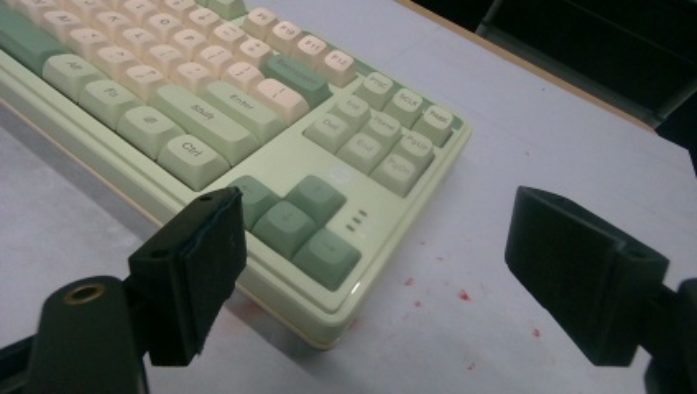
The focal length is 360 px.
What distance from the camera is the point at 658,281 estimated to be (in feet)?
0.213

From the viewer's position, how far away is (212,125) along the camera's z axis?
0.499 feet

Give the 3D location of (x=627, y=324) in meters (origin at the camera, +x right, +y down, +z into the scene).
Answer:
(0.053, 0.024, 0.067)

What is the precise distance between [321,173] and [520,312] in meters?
0.116

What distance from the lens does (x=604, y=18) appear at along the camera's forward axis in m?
1.291

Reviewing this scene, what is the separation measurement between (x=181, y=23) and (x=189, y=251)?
17.8 cm

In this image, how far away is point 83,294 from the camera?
6.2cm

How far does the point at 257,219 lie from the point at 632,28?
1655mm

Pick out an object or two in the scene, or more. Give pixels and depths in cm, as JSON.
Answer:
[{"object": "arrow keys", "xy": [288, 217], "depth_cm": 13.2}]

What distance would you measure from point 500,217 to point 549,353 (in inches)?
3.12

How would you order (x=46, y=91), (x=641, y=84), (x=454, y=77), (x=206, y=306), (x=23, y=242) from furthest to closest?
(x=641, y=84)
(x=454, y=77)
(x=46, y=91)
(x=23, y=242)
(x=206, y=306)

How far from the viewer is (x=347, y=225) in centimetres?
14.5

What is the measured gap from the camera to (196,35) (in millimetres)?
191

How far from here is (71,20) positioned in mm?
174

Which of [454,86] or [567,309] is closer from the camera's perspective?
[567,309]

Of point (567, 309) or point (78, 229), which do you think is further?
point (78, 229)

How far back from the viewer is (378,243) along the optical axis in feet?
0.469

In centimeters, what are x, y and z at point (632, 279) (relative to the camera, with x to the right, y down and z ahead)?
(5.2, 1.5, 6.5)
